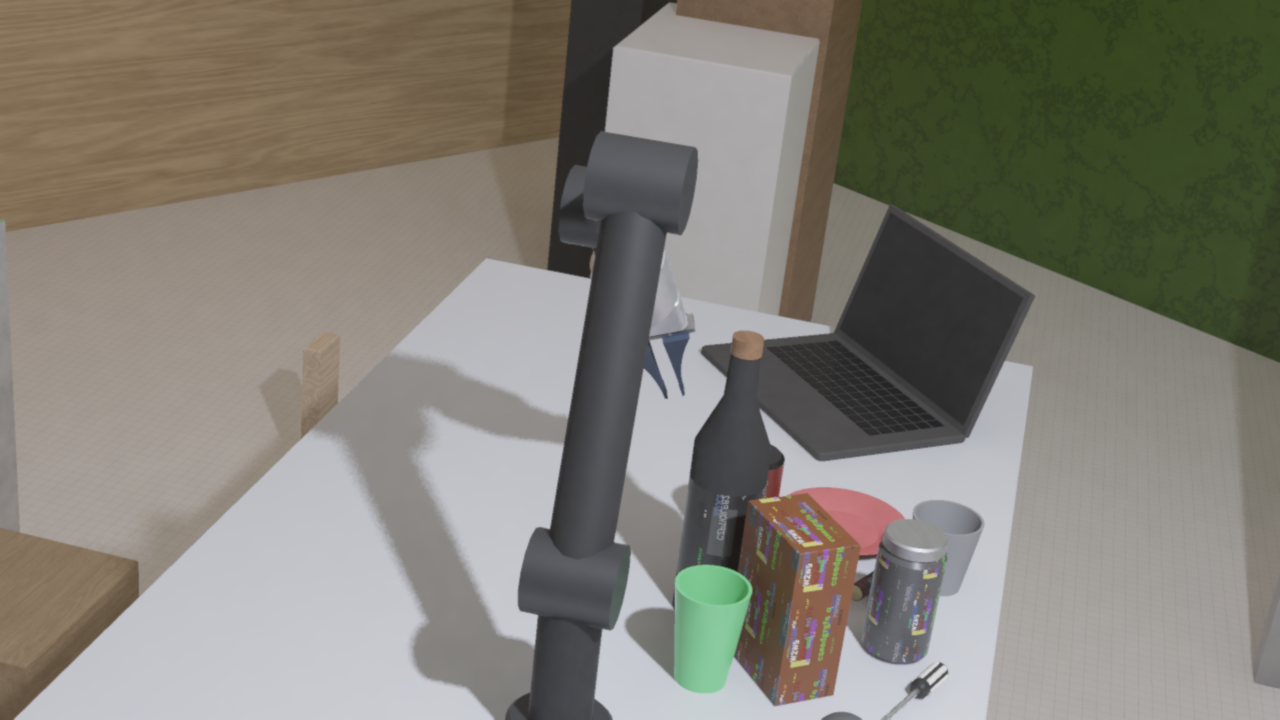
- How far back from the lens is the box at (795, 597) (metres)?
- 1.57 meters
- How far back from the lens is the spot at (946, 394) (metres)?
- 2.20 meters
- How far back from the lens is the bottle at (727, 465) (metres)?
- 1.65 meters
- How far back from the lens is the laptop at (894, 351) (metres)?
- 2.30 meters
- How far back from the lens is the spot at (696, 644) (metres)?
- 1.60 meters
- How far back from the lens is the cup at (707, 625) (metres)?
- 1.58 meters
